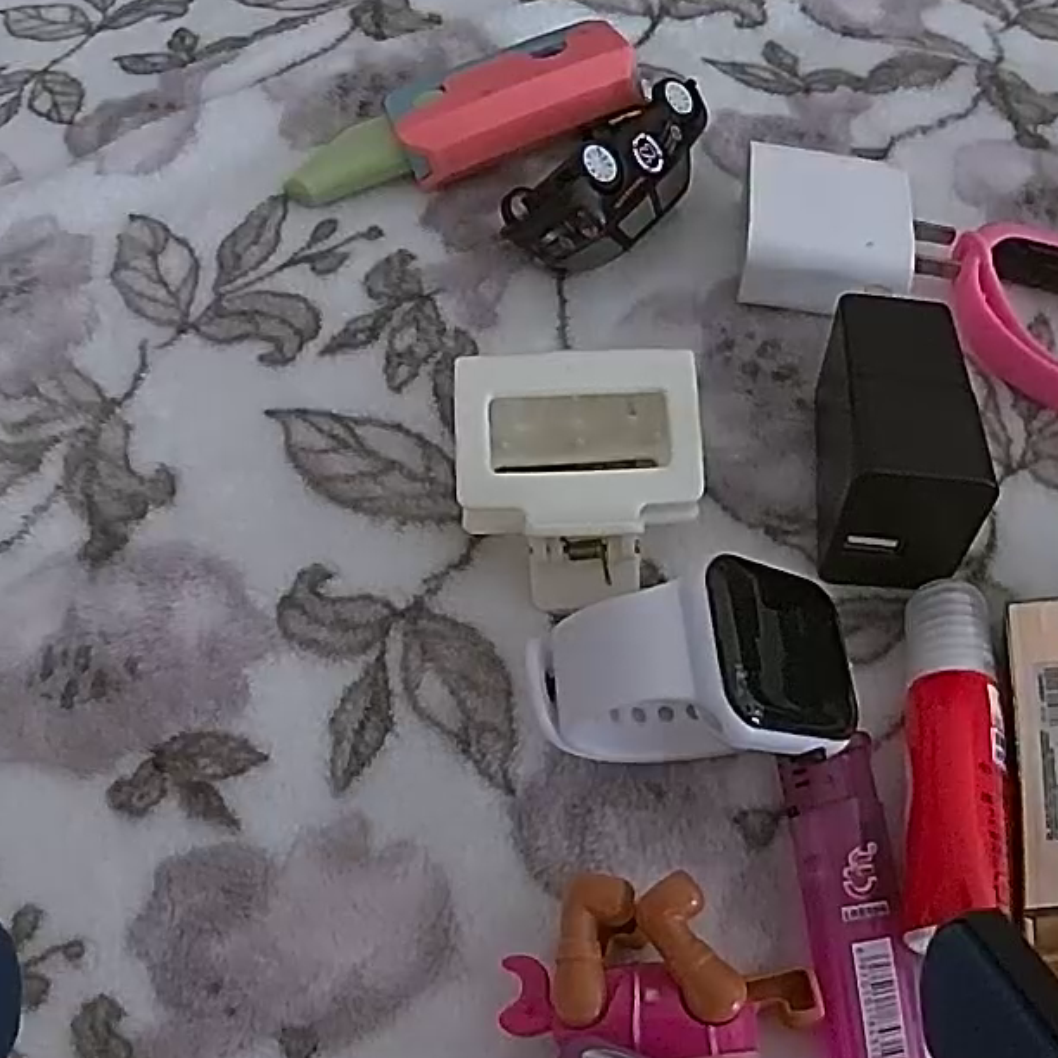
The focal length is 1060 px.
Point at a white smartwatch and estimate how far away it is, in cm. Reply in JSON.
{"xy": [725, 661], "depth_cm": 16.4}
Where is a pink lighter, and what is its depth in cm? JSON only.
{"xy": [868, 981], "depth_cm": 17.5}
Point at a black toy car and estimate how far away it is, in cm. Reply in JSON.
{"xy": [628, 170], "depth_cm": 23.7}
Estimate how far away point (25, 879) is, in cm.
21.0
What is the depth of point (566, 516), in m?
0.21
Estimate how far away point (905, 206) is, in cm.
23.0
